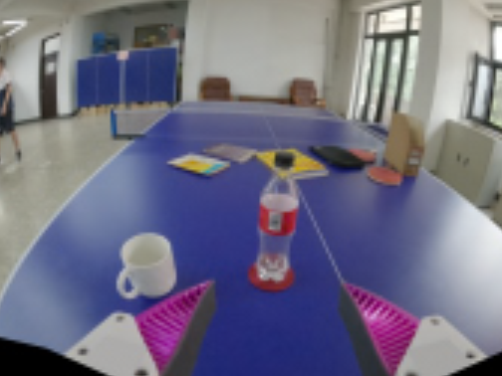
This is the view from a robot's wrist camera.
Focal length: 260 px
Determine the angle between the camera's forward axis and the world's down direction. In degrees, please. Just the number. 64
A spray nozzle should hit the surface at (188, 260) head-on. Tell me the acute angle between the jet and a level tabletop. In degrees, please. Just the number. 90
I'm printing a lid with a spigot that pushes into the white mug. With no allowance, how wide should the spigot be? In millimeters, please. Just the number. 84
